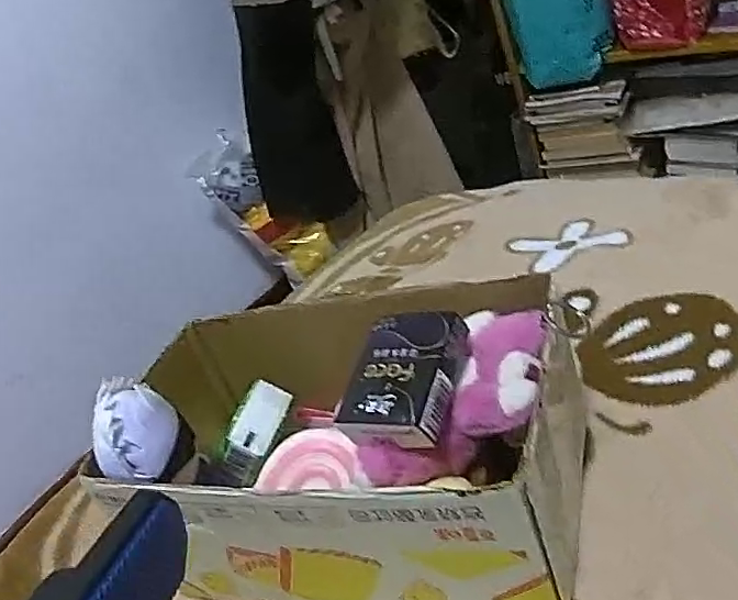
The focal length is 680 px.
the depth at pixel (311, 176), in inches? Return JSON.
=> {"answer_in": 51.9}
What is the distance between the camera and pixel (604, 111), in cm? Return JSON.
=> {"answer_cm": 118.5}
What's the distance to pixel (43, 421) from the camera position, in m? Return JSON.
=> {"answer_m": 1.206}
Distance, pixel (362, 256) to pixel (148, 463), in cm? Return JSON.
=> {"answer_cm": 45.6}
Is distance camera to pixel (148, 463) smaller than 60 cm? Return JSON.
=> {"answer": true}
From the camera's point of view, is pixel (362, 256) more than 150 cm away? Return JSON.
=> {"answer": false}
